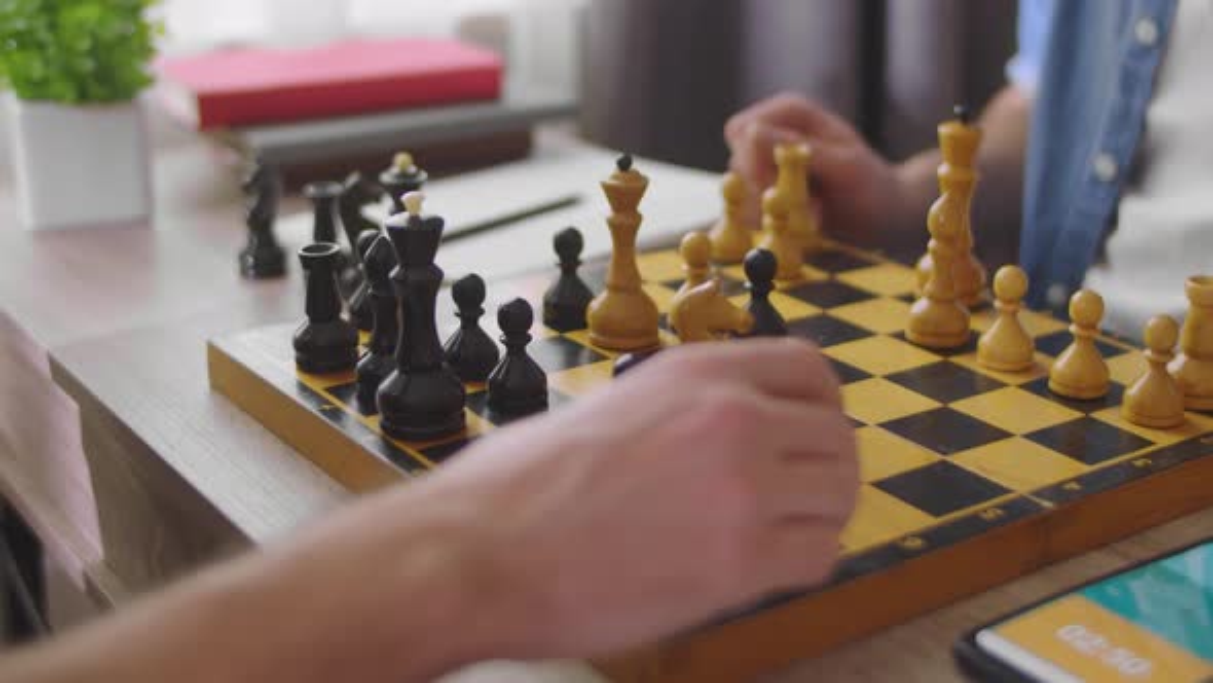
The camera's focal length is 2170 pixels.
What's the distance from my viewpoint to the red book? Measure in cm. Reply in plain English.
=> Maybe 136.3 centimeters.
Distance of the white pawn near (1156, 381) from the lens? Measure in cm. Reply in plain English.
=> Depth: 89.1 centimeters.
Need to know how long the red book is before moving on. Measure in cm. Reply in plain English.
=> Somewhere around 21.7 centimeters.
Can you estimate how long the white pawn near (1156, 381) is? Measure in cm. Reply in plain English.
=> My estimate is 4.6 centimeters.
Guess the length of the black chess piece near (418, 344). Measure in cm. Reply in plain English.
=> Somewhere around 9.9 centimeters.
